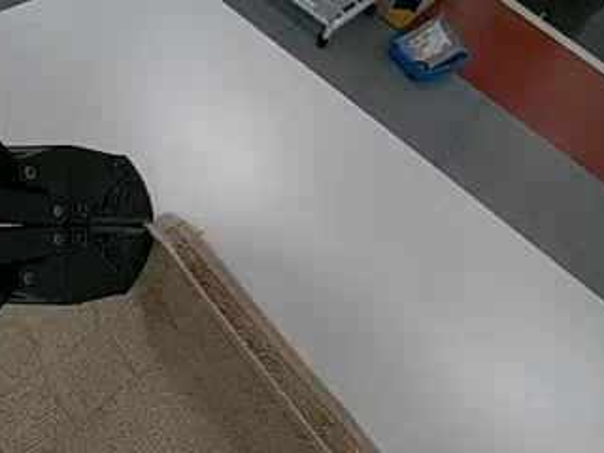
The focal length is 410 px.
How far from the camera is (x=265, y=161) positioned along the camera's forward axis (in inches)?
11.68

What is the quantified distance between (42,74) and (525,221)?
1600mm

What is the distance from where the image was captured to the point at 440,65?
171.6cm

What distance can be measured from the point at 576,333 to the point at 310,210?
0.714 ft

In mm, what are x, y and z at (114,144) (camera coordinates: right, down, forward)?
(-125, -55, 267)

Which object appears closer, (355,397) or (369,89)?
(355,397)

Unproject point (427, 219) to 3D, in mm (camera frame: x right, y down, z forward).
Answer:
(96, -5, 315)

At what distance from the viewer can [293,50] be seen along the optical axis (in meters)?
1.603

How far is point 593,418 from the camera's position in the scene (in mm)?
277

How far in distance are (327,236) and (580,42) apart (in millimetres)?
2818

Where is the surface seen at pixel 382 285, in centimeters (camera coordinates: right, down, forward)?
(5.4, 4.0, 27.7)

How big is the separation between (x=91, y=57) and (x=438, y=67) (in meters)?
1.682

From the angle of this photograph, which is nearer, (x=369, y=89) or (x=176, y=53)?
(x=176, y=53)

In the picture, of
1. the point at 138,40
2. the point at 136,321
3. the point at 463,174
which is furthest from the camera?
the point at 463,174

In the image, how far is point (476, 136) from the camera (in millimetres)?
1670

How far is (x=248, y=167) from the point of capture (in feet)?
0.951

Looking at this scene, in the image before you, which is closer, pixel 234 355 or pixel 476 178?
pixel 234 355

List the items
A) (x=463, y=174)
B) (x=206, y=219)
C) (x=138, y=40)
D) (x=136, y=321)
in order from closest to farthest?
(x=136, y=321), (x=206, y=219), (x=138, y=40), (x=463, y=174)

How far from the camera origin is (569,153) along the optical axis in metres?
1.805

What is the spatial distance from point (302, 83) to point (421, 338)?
0.730 ft

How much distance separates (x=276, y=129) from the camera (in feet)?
1.029

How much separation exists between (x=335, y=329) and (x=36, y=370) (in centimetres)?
16.1

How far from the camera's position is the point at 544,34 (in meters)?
2.275
